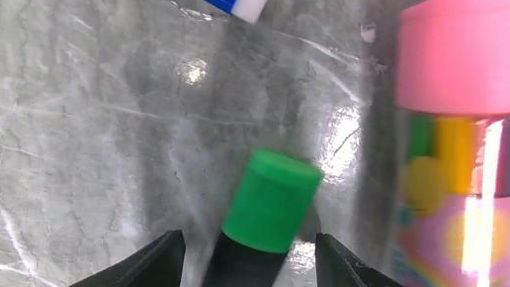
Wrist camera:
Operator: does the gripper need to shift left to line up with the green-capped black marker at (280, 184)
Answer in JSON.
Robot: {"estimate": false}
